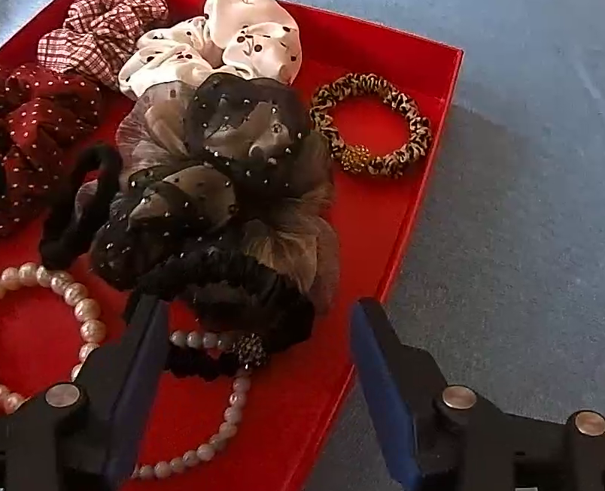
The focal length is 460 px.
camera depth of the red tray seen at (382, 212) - 19 centimeters
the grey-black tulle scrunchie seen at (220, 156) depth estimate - 15 centimeters
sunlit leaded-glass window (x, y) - No sunlit leaded-glass window in this image
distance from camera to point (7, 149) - 18 centimeters
